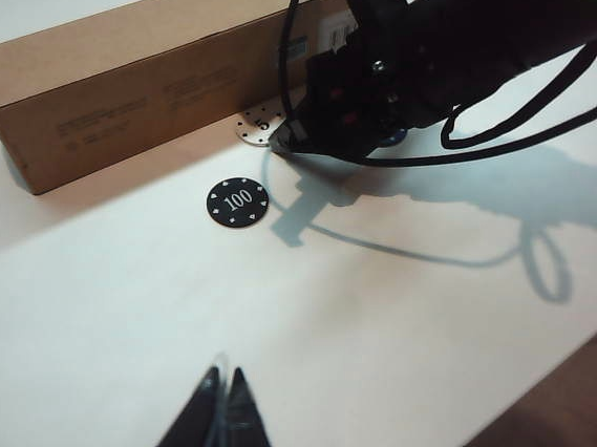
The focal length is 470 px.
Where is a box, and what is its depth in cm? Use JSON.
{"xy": [87, 92], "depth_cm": 27.2}
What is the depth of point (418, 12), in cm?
22.0
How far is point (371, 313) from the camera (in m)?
0.248
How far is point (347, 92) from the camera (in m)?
0.241
